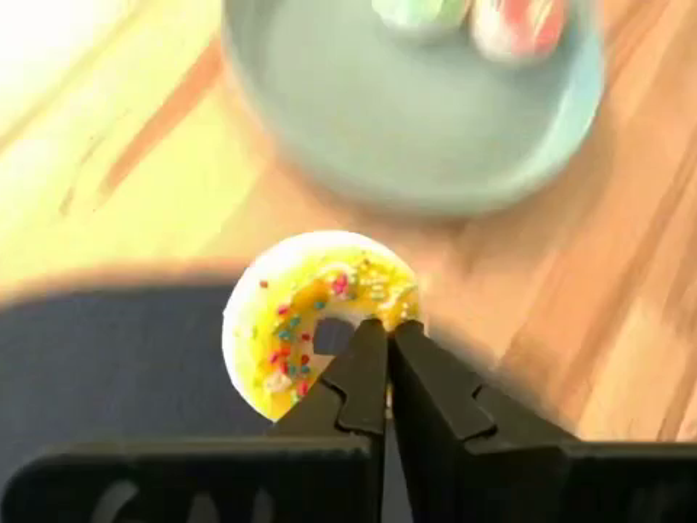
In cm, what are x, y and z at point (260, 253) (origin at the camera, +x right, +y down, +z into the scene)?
(-3.7, -0.3, 19.8)

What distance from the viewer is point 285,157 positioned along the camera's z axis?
0.21 m

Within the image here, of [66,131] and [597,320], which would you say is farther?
[597,320]

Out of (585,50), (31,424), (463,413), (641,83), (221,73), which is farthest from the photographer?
(641,83)

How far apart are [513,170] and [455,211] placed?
0.04 m

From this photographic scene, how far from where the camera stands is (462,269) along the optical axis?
0.21m

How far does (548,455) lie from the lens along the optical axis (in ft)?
0.13

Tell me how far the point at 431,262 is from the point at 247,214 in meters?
0.08

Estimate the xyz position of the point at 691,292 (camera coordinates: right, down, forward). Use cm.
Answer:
(17.1, 1.6, 23.0)

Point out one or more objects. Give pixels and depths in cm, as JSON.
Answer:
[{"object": "tiny yellow-iced donut", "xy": [305, 314], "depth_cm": 10.2}]

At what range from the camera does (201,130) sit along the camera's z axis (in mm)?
207

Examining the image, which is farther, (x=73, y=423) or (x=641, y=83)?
(x=641, y=83)

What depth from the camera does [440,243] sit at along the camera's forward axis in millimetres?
213

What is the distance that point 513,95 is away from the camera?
237 mm

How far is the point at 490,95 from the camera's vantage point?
0.770 ft

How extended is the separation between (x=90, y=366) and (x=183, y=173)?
3.35 inches

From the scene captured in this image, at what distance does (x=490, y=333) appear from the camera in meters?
0.21

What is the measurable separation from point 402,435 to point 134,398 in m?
0.13
